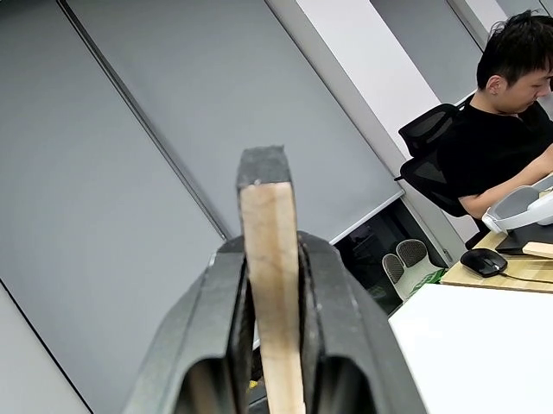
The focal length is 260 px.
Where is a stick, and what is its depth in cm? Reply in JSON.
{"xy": [265, 193], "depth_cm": 6.4}
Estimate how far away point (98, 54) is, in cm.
143.4
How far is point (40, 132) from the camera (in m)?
1.340
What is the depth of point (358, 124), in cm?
160.2
